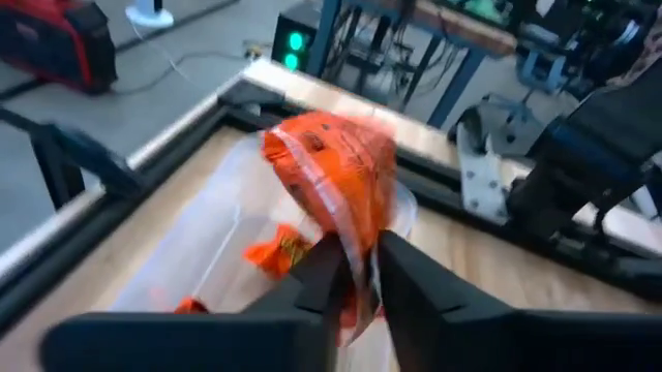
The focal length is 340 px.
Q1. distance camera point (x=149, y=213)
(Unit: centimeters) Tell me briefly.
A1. Estimated at 26.8 cm.

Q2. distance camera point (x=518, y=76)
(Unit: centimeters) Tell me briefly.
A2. Estimated at 252.1 cm.

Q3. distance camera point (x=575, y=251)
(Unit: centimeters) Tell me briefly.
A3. Estimated at 37.2 cm.

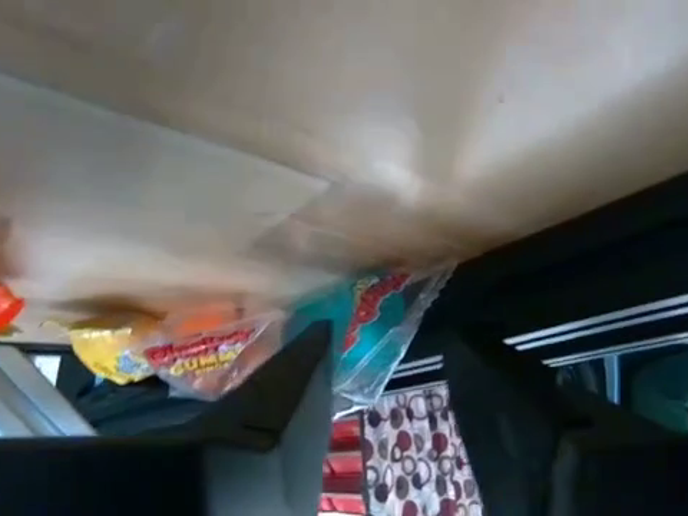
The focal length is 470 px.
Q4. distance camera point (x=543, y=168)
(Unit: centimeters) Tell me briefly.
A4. Estimated at 7.2 cm.

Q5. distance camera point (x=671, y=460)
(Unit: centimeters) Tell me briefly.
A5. Estimated at 4.1 cm.

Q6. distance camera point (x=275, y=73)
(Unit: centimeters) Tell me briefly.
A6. Estimated at 5.0 cm.

